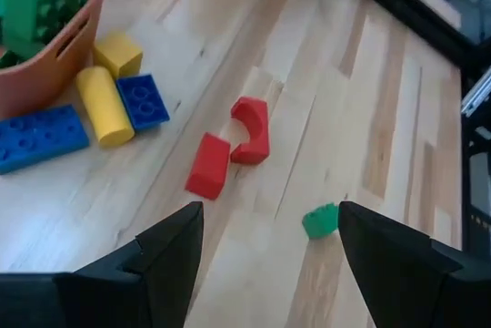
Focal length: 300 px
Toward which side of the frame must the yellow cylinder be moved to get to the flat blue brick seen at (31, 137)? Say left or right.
Left

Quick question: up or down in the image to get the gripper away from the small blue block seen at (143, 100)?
Down

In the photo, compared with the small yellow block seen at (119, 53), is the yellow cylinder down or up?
Down

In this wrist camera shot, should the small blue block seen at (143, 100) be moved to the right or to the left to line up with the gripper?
Right

